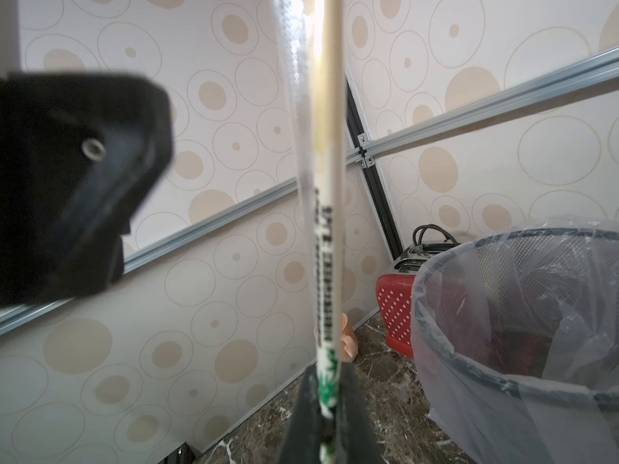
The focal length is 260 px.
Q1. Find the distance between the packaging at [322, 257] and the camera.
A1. Roughly 5.9 cm.

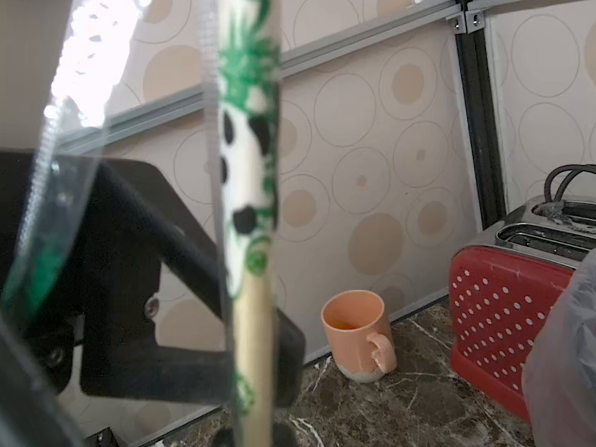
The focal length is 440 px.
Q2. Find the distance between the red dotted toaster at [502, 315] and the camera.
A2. Roughly 49.1 cm.

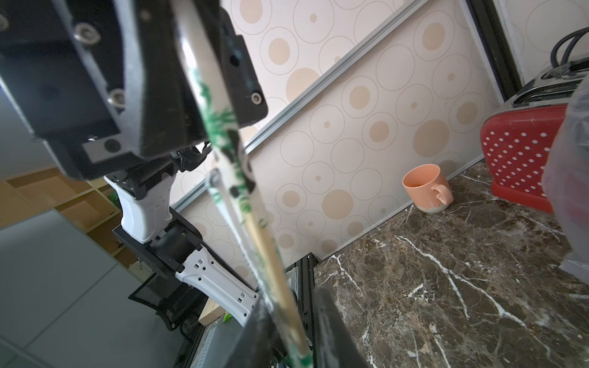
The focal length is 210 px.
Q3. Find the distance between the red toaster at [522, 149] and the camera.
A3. Roughly 34.0 cm.

